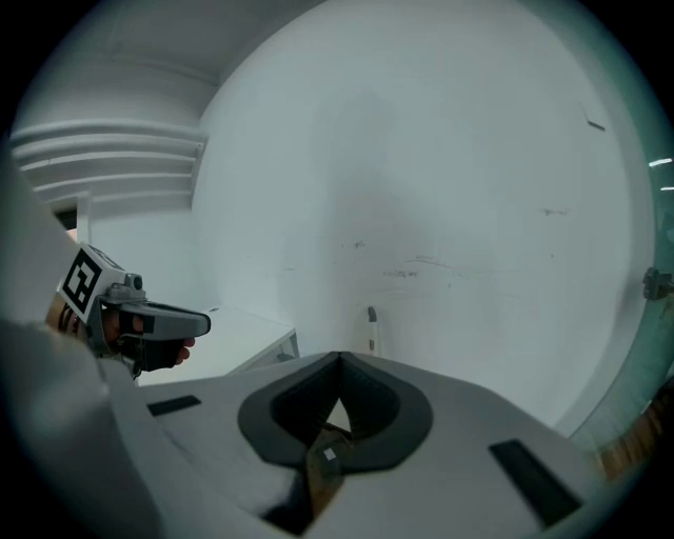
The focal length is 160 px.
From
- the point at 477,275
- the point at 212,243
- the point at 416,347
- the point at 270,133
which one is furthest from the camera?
the point at 212,243

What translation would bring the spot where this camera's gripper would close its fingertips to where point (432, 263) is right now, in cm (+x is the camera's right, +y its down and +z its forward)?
(22.9, -6.9, 23.7)

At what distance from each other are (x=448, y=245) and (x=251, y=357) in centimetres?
67.0

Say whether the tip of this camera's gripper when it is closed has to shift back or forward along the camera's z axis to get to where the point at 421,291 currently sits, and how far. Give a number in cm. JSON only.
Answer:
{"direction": "forward", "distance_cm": 26.2}

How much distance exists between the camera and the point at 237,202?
2.185 feet

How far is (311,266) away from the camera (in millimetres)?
522

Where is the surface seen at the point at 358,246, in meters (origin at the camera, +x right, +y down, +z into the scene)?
(0.056, -0.064, 0.427)

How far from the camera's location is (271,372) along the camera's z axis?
0.072 m

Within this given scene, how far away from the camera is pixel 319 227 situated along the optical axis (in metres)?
0.473

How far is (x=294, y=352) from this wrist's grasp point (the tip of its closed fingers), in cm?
65.2

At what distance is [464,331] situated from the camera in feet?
1.077

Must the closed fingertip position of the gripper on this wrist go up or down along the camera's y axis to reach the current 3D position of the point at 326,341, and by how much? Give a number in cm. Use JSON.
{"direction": "down", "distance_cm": 21.3}

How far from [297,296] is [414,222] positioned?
1.509 ft

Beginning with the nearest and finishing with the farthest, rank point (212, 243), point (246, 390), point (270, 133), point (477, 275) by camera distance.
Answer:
point (246, 390), point (477, 275), point (270, 133), point (212, 243)

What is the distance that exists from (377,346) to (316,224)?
1.396 feet

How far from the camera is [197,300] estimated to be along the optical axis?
1.204 metres

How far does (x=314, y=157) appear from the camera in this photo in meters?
0.428

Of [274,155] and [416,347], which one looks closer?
[416,347]

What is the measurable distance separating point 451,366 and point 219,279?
51.16 inches

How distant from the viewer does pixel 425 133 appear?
0.276m

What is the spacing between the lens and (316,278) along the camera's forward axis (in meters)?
0.522

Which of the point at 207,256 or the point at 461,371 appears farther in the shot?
the point at 207,256

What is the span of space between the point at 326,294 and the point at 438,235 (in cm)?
36.3

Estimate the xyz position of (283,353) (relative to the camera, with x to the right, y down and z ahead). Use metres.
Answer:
(-0.223, 0.340, 0.592)

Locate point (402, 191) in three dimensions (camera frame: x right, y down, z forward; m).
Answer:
(0.153, -0.189, 0.339)

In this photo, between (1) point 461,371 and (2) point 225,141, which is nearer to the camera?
(1) point 461,371

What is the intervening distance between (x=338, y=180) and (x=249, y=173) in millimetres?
469
